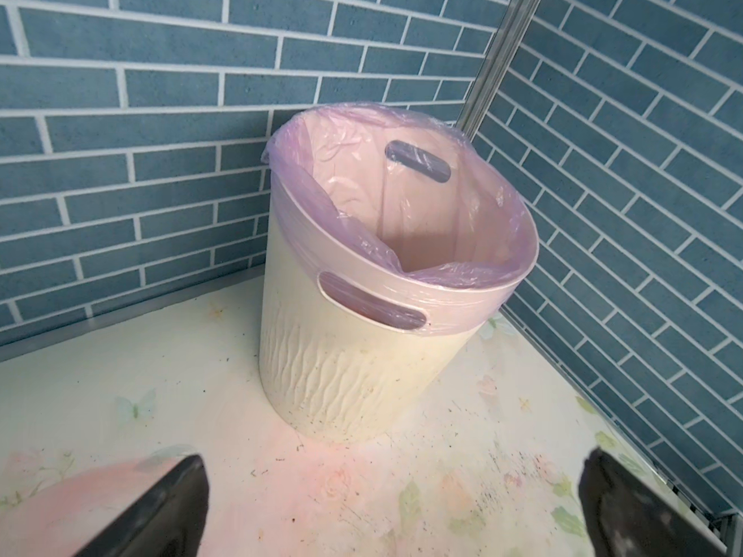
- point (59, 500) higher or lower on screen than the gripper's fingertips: lower
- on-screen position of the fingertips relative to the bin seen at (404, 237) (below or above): below
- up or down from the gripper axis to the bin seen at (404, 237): down
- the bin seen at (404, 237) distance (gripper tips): 0.417 meters
